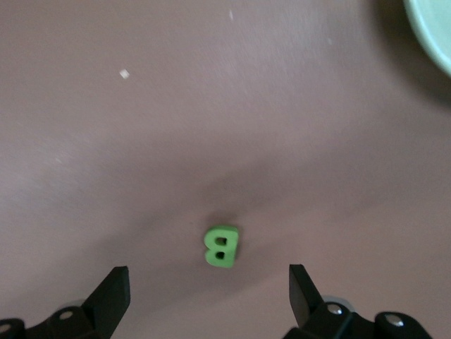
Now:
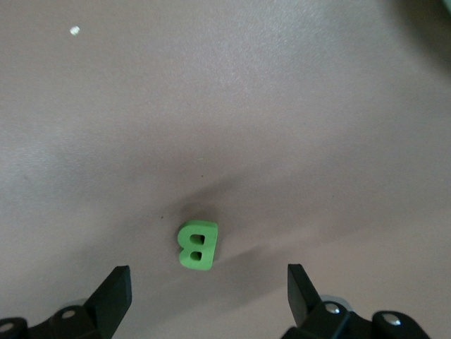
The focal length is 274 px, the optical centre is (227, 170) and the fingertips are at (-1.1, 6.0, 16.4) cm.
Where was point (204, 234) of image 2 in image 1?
[227, 237]
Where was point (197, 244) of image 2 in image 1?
[220, 245]
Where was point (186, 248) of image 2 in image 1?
[211, 248]
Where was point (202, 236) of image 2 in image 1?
[225, 238]
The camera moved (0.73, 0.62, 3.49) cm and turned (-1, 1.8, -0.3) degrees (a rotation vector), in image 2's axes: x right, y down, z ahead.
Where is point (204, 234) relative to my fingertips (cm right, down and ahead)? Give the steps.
Match in image 1: (227, 237)
Lens distortion: small
Corrected for the turn = (227, 237) rotated by (1, -1.8, 0.3) degrees = (218, 232)
Disparity in x = 218 − 204 = 14 px
Pixels from centre = 218 − 227 = -9 px
Depth = (focal length × move right − pixels from centre × move ahead) ÷ disparity = (274 × 0.73 − (-9) × 3.49) ÷ 14 = (200.02 − (-31.41)) ÷ 14 = 231.43 ÷ 14 = 16.5 cm
Right of the camera = (x − centre x) × depth ÷ focal length = (204 − 227) × 16.5 ÷ 274 = -1.4 cm
Down from the camera = (y − centre y) × depth ÷ focal length = (234 − 170) × 16.5 ÷ 274 = 3.9 cm
From the fingertips = (right, down, depth) − fingertips = (-1.4, 3.9, 16.5) − (-1.1, 6.0, 16.4) = (-0.3, -2.1, 0.1) cm
Would the fingertips close on that exact spot? no
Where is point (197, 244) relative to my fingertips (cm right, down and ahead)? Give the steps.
Match in image 1: (220, 245)
Lens distortion: small
Corrected for the turn = (220, 245) rotated by (1, -1.8, 0.3) degrees = (211, 240)
Disparity in x = 211 − 197 = 14 px
Pixels from centre = 211 − 227 = -16 px
Depth = (focal length × move right − pixels from centre × move ahead) ÷ disparity = (274 × 0.73 − (-16) × 3.49) ÷ 14 = (200.02 − (-55.84)) ÷ 14 = 255.86 ÷ 14 = 18.3 cm
Right of the camera = (x − centre x) × depth ÷ focal length = (197 − 227) × 18.3 ÷ 274 = -2.0 cm
Down from the camera = (y − centre y) × depth ÷ focal length = (244 − 170) × 18.3 ÷ 274 = 4.9 cm
From the fingertips = (right, down, depth) − fingertips = (-2.0, 4.9, 18.3) − (-1.1, 6.0, 16.4) = (-0.9, -1.1, 1.9) cm
Would the fingertips close on that exact spot? no
